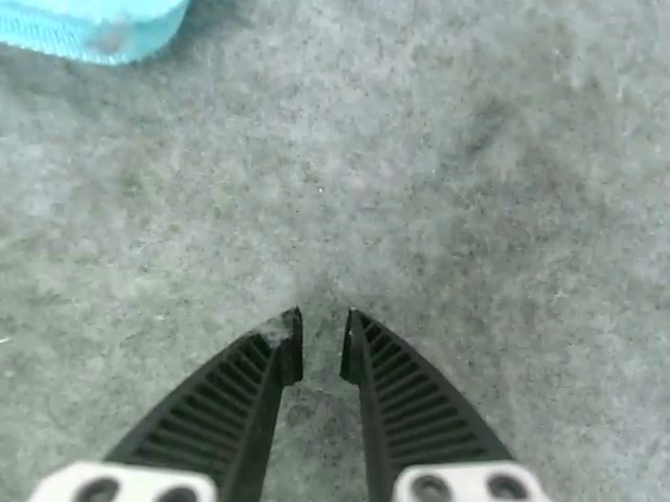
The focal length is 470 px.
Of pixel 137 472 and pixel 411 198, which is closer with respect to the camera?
pixel 137 472

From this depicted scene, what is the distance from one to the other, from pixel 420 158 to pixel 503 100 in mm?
34

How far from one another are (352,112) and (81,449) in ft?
0.398

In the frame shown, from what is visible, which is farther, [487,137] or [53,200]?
[487,137]

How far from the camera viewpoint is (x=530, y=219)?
150 mm

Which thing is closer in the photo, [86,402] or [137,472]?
[137,472]

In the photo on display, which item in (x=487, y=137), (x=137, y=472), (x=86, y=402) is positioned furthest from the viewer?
(x=487, y=137)

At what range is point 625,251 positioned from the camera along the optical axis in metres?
0.155

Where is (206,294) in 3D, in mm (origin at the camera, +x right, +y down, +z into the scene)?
(-39, 12, 134)

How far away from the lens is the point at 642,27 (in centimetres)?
16.2

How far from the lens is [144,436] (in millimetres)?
84

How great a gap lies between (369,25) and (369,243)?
68 mm

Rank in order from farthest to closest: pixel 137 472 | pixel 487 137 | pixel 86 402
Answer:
pixel 487 137 → pixel 86 402 → pixel 137 472

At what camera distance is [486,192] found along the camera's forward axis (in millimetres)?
148

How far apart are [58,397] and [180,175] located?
68 mm

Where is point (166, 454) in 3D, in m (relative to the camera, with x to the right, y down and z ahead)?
(-0.031, 0.035, 0.081)

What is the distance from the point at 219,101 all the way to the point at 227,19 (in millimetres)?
25

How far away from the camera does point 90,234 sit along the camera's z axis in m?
0.130

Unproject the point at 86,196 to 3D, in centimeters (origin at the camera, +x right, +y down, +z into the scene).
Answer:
(-7.1, -1.5, 13.1)

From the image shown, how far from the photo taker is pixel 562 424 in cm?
14.7

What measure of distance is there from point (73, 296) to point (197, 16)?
0.287 ft

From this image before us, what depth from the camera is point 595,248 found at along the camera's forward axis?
15.3cm

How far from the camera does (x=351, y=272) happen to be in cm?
14.0
